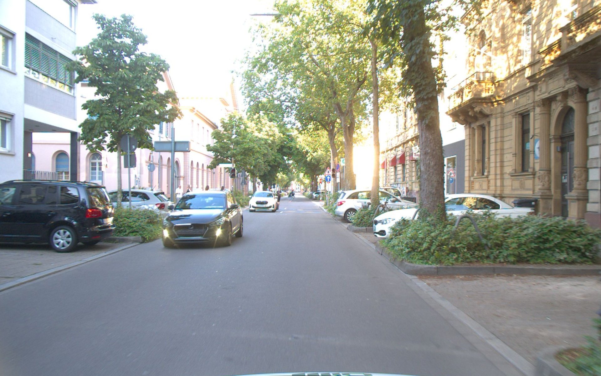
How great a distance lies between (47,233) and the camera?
11924mm

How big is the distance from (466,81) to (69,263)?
2078 centimetres

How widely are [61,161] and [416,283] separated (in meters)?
35.4

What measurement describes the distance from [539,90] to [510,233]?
30.6 ft

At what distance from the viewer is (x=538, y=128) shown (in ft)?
60.2

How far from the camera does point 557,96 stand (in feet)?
54.6

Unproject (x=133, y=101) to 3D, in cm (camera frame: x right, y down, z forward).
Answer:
(-557, -258, 1641)

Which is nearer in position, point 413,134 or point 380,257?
point 380,257

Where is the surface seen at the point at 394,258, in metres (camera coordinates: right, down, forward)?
(1.86, 1.47, 10.54)

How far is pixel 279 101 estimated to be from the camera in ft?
115

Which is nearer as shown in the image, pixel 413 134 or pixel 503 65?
pixel 503 65

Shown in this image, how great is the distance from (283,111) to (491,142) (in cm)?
1881

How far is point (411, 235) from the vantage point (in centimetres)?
967

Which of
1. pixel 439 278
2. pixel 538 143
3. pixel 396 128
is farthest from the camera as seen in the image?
pixel 396 128

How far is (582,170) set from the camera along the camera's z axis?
49.1 ft

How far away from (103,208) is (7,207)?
85.9 inches

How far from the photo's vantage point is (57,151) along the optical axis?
36.8 metres

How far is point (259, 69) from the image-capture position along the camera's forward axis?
20110mm

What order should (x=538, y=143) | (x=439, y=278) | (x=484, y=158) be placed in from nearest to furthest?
(x=439, y=278) < (x=538, y=143) < (x=484, y=158)

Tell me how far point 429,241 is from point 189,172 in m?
45.1

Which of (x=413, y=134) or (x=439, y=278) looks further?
(x=413, y=134)

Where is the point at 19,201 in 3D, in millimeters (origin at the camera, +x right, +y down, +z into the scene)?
(-6913, 368, 12237)

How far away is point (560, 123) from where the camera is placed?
16943mm
